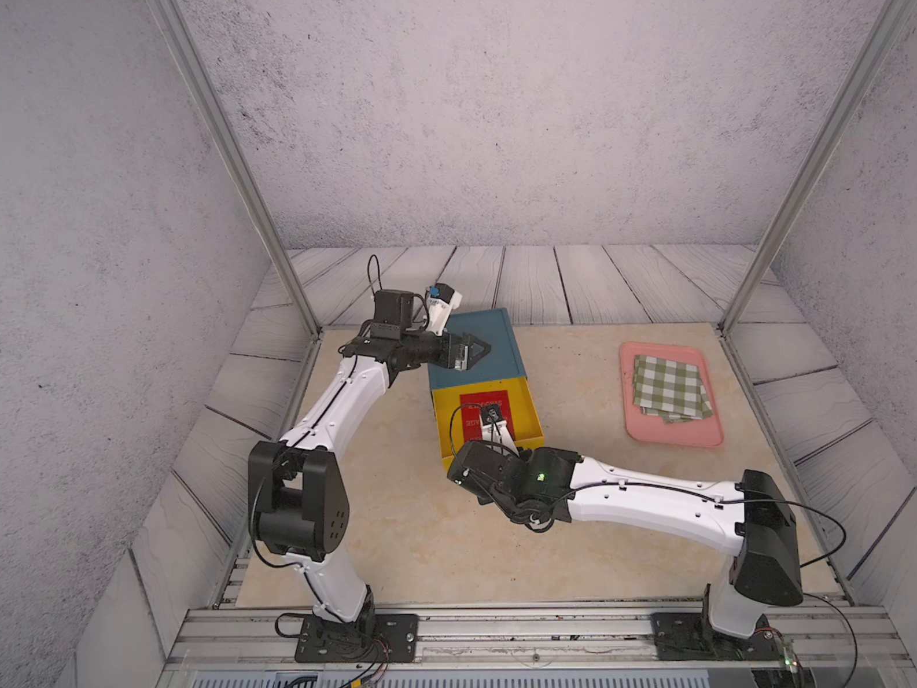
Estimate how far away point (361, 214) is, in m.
1.017
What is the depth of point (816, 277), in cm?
92.9
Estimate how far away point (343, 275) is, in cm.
114.3
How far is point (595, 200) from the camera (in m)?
0.990
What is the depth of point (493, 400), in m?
0.876
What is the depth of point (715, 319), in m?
1.256
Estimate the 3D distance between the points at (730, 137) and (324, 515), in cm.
99.6
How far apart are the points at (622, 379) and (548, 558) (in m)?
0.480
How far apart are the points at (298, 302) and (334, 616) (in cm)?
81.9
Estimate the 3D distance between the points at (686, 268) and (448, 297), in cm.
68.7
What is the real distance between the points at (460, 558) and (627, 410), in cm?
50.7
